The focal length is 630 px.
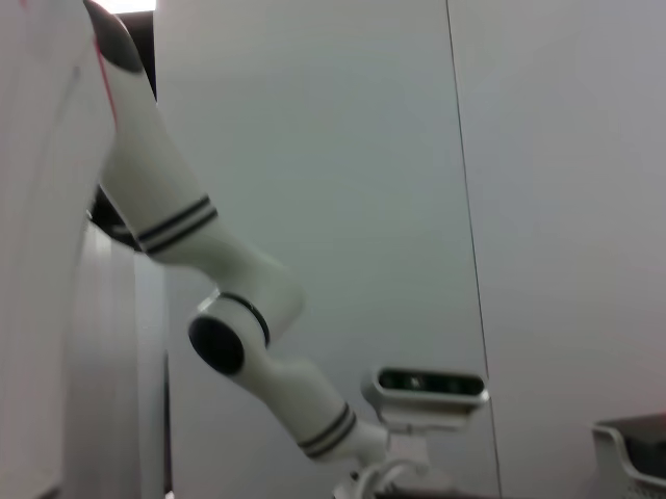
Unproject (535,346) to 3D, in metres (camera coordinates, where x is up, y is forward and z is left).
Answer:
(-0.115, 0.768, -0.237)

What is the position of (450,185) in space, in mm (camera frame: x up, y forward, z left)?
(85, 804, -140)

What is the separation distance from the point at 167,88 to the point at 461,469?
607 millimetres

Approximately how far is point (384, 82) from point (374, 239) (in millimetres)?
213

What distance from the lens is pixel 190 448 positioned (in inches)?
29.76

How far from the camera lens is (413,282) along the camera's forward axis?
2.567 ft

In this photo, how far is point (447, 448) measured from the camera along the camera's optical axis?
2.475 feet

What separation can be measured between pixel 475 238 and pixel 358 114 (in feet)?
0.724

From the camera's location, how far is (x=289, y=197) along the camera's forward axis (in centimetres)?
80.2

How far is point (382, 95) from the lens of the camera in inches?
32.65

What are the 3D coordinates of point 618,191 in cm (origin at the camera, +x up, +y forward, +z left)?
(7.5, 79.9, -35.0)

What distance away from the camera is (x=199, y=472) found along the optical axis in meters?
0.751

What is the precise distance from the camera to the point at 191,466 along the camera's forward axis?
0.753 metres

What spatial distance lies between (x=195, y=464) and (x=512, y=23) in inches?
27.39

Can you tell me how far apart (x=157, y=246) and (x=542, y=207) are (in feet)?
1.636

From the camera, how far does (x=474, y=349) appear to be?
2.522 feet

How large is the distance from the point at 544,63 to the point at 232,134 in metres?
0.421

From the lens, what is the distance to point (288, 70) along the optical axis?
838 millimetres
